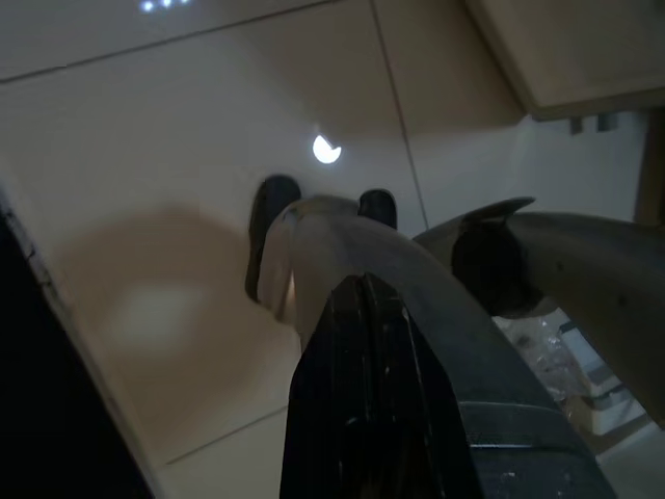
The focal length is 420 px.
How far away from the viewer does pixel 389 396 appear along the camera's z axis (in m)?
0.070

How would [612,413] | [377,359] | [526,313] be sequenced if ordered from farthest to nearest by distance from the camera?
[612,413], [526,313], [377,359]

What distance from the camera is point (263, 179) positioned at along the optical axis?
60.5 cm

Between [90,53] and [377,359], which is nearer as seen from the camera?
[377,359]

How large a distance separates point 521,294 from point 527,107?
48.3 centimetres

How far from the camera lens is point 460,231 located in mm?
393

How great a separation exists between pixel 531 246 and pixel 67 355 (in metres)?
0.585

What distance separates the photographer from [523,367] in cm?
13.6

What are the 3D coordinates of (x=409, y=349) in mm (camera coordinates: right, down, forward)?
(15, 19, 79)

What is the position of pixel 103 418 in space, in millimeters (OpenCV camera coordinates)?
(-328, 242, 583)

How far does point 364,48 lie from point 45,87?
0.429m

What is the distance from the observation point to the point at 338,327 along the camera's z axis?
0.083m

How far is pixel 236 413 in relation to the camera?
65.5 cm

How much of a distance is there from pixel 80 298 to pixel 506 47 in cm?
71.9

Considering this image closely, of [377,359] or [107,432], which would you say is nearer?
[377,359]

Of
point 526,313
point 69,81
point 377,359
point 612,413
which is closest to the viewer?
point 377,359

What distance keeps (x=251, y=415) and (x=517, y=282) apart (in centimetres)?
49.4

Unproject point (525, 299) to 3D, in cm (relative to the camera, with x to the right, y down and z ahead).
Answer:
(16.2, 4.3, 34.7)

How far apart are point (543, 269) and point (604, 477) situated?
0.223 meters

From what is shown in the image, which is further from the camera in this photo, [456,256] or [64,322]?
[64,322]

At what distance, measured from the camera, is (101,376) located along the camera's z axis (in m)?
0.576

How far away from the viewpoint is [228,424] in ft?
2.143

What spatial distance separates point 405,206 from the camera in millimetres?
688
